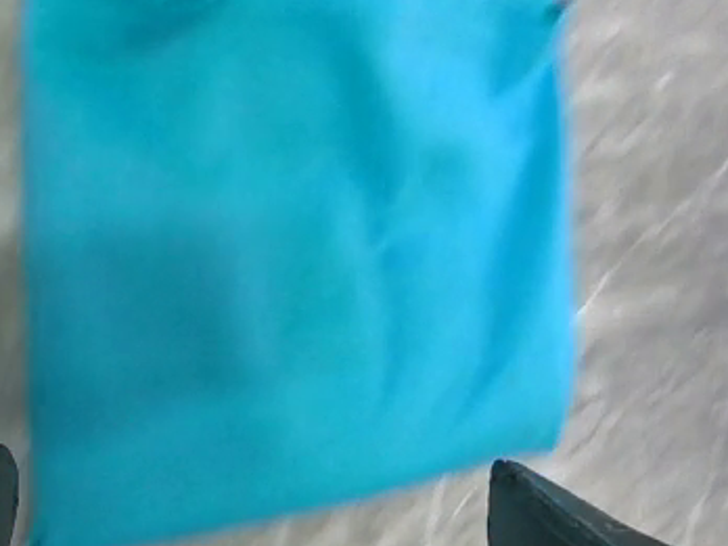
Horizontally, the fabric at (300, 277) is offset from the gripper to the right.
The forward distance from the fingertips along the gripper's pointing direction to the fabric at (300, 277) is 113 millimetres.
